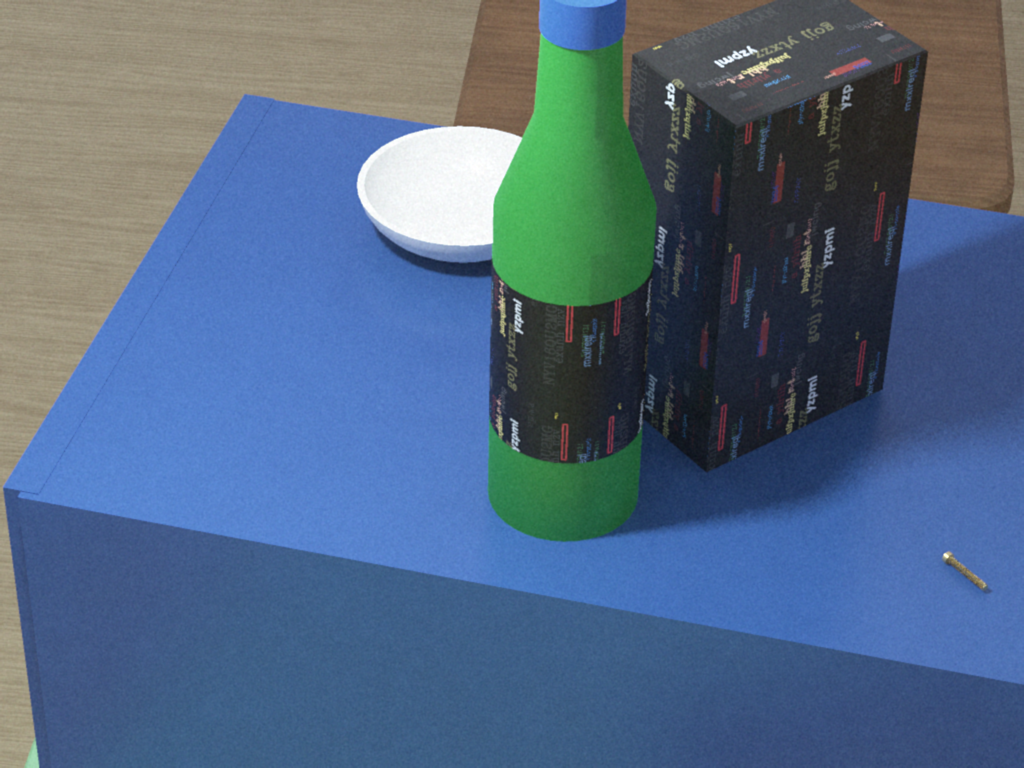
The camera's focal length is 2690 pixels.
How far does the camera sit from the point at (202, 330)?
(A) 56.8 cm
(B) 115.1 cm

B

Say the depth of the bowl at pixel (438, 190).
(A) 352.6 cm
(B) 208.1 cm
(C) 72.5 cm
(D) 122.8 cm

D

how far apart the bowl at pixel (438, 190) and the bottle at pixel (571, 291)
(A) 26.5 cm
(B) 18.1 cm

A

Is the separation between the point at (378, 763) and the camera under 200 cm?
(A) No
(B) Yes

B

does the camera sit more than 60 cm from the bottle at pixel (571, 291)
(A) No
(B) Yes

B

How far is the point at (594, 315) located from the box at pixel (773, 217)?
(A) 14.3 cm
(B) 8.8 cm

B

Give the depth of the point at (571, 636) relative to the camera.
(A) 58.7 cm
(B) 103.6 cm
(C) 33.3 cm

B

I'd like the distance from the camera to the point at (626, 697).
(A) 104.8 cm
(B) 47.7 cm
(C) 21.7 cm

A

